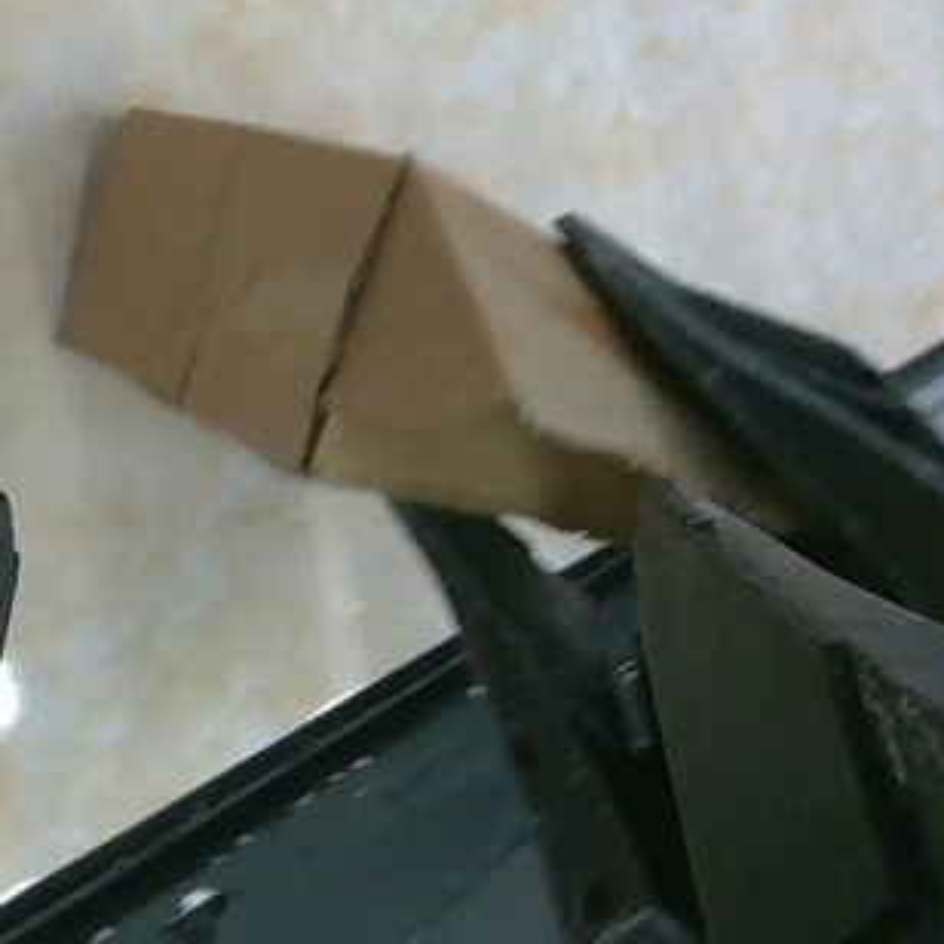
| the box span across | 60 mm |
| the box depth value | 225 mm |
